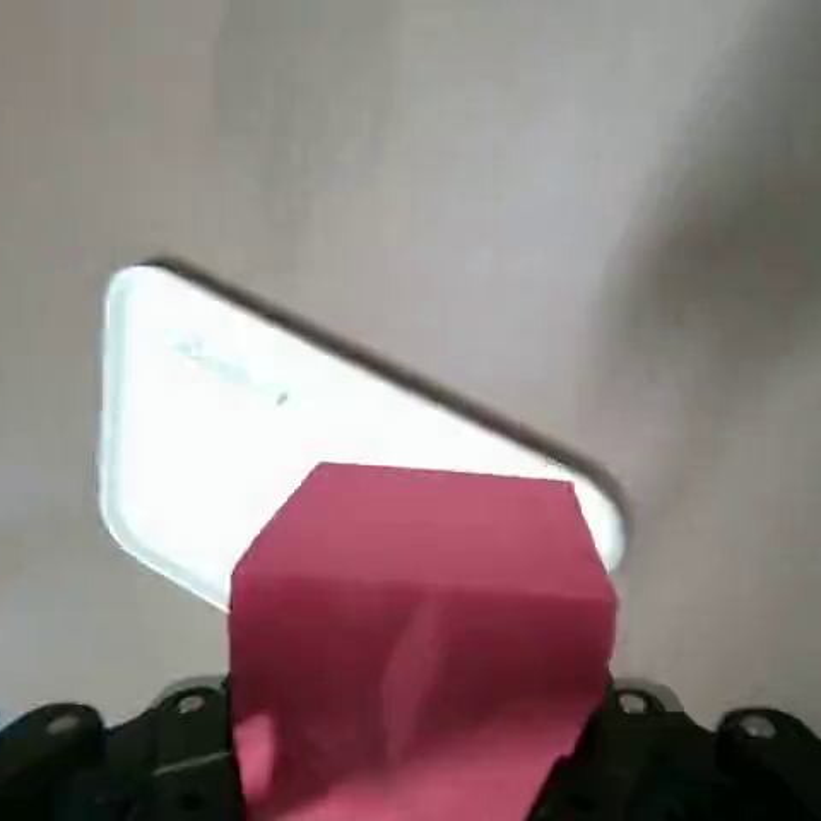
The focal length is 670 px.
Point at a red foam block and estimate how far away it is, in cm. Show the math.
Location: (425, 614)
Edges: (230, 642), (613, 642)
Apparent size = 613 − 230 = 383 px
Real size ≈ 6.0 cm
Distance from the camera = focal length × real size / apparent size = 670 × 6.0 / 383 = 10.5 cm
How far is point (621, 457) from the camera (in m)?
0.294
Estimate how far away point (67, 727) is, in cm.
10.0
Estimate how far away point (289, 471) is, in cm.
36.4
